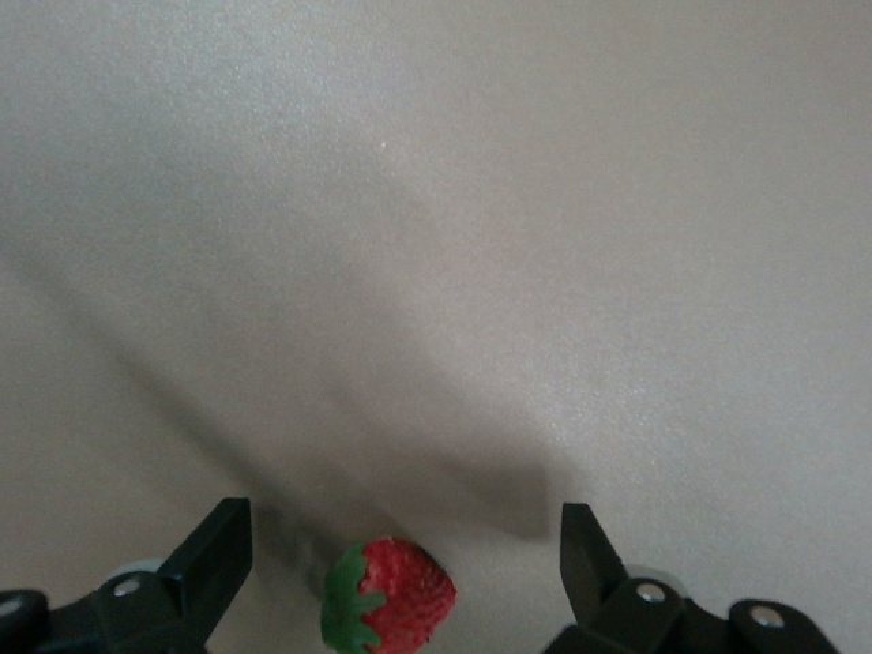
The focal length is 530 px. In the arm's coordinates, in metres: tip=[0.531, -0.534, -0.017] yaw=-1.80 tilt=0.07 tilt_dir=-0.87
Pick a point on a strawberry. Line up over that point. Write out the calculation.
Strawberry: pixel (388, 596)
Spot straight below the gripper: (407, 532)
Error right in the picture ≈ -0.003 m
Error up in the picture ≈ -0.003 m
Picture right, in the arm's axes = (cos(yaw), sin(yaw)) = (cos(-1.80), sin(-1.80)) = (-0.227, -0.974)
Picture up, in the arm's axes = (-sin(yaw), cos(yaw)) = (0.974, -0.227)
Move = error right · picture right + error up · picture up = -0.003 · (-0.227, -0.974) + (-0.003) · (0.974, -0.227) = (-0.002, 0.004) m
Goal = tip + move = (0.531, -0.534) + (-0.002, 0.004) = (0.529, -0.530) m
Distance to move = √((-0.002)² + 0.004²) = 0.004 m
Lined up already (within 0.02 m)? 0.004 < 0.02, so yes
